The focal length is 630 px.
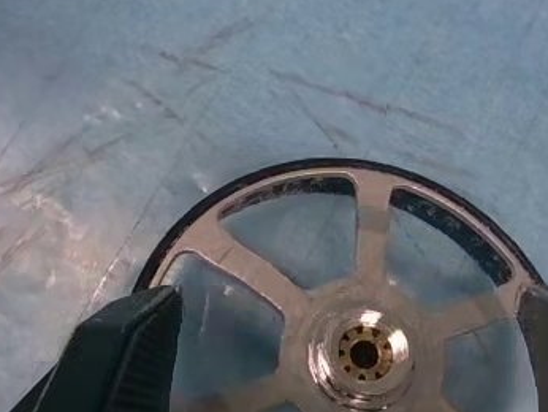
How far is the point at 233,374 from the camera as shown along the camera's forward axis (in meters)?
0.131

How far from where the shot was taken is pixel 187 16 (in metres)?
0.148

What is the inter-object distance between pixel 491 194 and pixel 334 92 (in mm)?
42

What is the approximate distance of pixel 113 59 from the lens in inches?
5.73

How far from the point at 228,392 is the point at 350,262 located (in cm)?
4.0

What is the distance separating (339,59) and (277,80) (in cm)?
1.5

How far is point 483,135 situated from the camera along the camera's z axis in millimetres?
144

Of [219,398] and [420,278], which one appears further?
[420,278]

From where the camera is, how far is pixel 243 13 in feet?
0.489

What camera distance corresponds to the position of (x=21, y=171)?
0.139 m

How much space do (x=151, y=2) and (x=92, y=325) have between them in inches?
3.67

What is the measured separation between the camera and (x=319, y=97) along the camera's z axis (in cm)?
14.5

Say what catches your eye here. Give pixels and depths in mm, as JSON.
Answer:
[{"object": "spoked rotor", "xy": [358, 379], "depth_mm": 113}]

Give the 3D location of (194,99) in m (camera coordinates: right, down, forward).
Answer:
(-0.018, -0.024, 0.144)

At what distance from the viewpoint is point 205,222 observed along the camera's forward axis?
13.0 centimetres

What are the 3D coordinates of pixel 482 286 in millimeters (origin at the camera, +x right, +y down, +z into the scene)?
(45, 18, 136)

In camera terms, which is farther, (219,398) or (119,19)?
(119,19)
